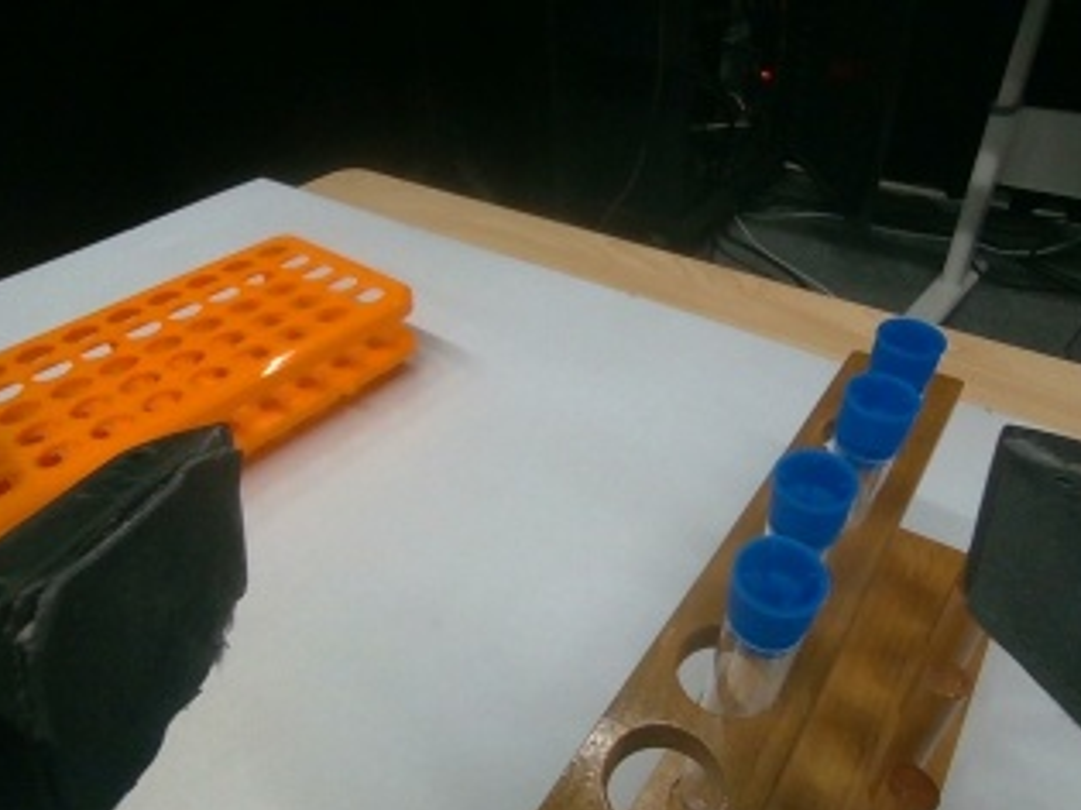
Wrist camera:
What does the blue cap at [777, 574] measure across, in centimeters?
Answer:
1.6 centimeters.
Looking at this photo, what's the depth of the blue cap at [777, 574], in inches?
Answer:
5.3 inches.
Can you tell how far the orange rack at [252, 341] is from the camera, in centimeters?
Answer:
35.6 centimeters.
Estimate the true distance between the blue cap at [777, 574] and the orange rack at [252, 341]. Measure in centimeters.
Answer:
28.9 centimeters.
